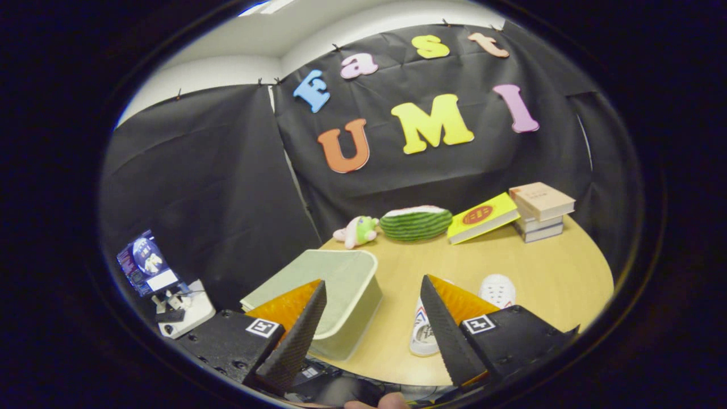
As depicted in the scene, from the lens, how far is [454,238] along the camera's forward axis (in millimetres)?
596

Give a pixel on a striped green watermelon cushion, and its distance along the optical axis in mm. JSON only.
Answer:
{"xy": [416, 222], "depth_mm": 657}

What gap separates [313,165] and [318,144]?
0.515 ft

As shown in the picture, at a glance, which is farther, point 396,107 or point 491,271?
point 396,107

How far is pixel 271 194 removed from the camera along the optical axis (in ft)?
3.391

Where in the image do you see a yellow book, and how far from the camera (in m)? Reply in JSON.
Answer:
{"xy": [481, 217], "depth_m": 0.565}

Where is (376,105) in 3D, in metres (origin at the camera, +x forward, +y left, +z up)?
(0.808, -0.039, 0.594)

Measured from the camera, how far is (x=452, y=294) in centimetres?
10.4

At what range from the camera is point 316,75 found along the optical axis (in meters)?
0.800

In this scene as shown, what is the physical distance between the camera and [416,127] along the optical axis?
2.571 ft

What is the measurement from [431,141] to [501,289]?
760 millimetres

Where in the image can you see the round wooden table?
(556, 267)

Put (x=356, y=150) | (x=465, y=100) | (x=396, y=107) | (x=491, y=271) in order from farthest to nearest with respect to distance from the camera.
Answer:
(x=356, y=150), (x=396, y=107), (x=465, y=100), (x=491, y=271)

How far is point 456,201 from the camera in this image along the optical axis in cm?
83.7

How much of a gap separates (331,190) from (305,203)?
0.895 ft

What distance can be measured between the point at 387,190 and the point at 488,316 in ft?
3.002

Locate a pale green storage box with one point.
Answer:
(341, 287)

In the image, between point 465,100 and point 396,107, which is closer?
point 465,100

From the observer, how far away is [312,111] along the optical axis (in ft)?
3.082

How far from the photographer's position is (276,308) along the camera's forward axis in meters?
0.087

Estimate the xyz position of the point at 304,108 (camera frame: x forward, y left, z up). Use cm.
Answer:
(95.0, 40.7, 71.2)
